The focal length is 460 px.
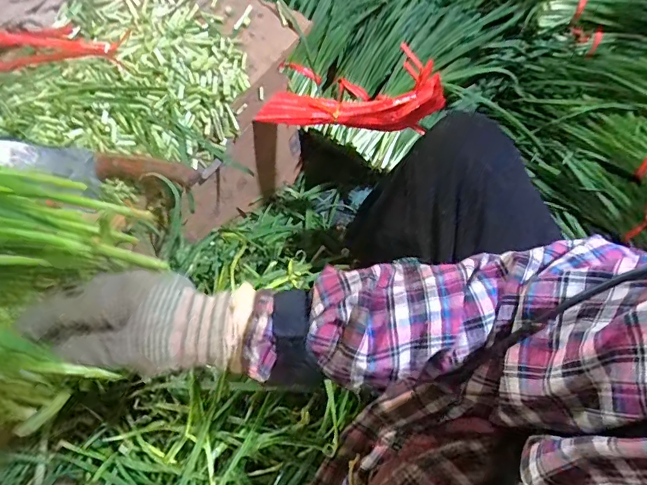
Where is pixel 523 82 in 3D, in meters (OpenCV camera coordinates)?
(0.348, -0.278, 0.806)

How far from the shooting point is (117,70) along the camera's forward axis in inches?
23.49

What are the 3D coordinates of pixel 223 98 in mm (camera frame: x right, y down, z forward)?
(-132, -190, 605)

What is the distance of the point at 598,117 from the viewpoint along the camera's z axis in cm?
71.4

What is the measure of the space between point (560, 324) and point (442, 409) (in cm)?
15.3

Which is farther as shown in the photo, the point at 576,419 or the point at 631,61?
the point at 631,61

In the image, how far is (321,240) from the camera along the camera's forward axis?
73.0 centimetres

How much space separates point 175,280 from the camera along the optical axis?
0.31 metres

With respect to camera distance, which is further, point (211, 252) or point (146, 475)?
point (211, 252)

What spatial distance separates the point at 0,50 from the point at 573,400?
0.81m

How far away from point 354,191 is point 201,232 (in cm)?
30.2

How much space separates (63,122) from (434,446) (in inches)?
21.70

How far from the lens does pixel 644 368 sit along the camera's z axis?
0.731 feet

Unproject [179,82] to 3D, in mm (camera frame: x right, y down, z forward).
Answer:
(-190, -212, 603)

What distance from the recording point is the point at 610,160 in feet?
2.31

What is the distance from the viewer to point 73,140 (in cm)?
55.9

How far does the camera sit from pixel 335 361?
306mm

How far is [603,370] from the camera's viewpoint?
0.24 m

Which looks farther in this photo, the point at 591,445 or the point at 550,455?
the point at 550,455

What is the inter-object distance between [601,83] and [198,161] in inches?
25.09

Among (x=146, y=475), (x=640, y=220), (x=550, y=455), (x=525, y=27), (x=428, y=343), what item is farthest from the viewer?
(x=525, y=27)

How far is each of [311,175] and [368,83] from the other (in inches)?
7.87

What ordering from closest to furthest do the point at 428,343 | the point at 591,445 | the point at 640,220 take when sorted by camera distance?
the point at 591,445 → the point at 428,343 → the point at 640,220
